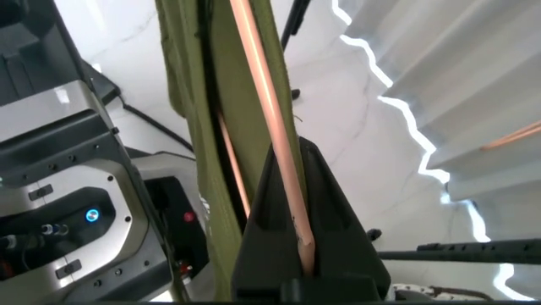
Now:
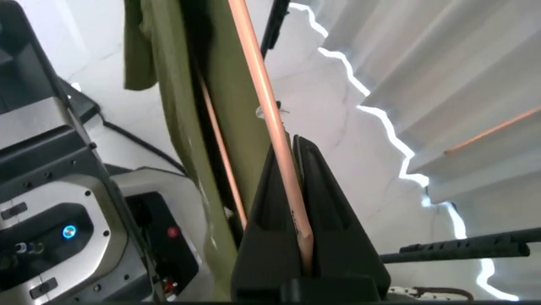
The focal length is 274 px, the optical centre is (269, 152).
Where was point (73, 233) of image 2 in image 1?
[96, 217]
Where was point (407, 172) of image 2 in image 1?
[427, 167]
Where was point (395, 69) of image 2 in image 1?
[421, 60]
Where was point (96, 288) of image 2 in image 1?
[118, 272]
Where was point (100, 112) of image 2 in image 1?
[120, 95]
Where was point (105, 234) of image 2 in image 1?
[126, 219]
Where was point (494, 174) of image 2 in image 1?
[522, 174]
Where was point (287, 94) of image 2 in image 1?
[307, 81]
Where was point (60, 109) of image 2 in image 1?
[84, 93]
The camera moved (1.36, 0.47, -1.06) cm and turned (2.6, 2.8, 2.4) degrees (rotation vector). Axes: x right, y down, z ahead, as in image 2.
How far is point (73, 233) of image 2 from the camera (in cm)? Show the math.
In image 1: (96, 217)
Lens distortion: small
With the camera's turn undone = (96, 217) rotated by (-2.6, -2.8, -2.4) degrees = (78, 241)
Parallax in y = 241 - 233 = 8 px, too small to triangulate
Estimated depth ≈ 34.4 cm
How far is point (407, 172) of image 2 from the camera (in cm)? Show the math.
In image 1: (427, 167)
Lens distortion: small
With the camera's turn undone = (427, 167) rotated by (-2.6, -2.8, -2.4) degrees = (411, 173)
Parallax in x = 411 - 407 = 4 px, too small to triangulate
Estimated depth ≈ 135.5 cm
